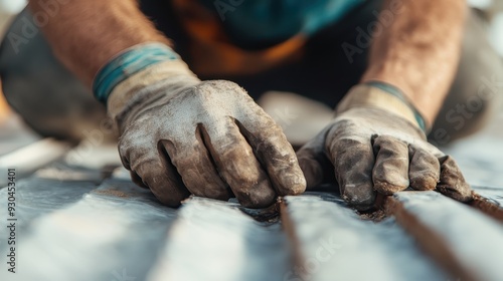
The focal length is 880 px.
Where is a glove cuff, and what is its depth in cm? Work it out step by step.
Position in the image: (132, 66)
Edge pixels: (93, 84), (171, 49)
Span in pixels = sqrt((171 - 93)**2 + (84 - 49)**2) = 85 px
Real span ~ 8.4 cm
Depth = focal length * real span / span in pixels = 880 * 8.4 / 85 = 87.0 cm
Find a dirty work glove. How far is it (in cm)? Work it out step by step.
Position in the image: (194, 131)
Edge pixels: (100, 73), (295, 194)
Span in pixels = sqrt((295 - 100)**2 + (194 - 73)**2) = 229 px
Real span ~ 19.1 cm
Depth = focal length * real span / span in pixels = 880 * 19.1 / 229 = 73.4 cm
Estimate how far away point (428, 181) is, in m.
0.711
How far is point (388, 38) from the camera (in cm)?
110.2
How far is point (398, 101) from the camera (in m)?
0.933
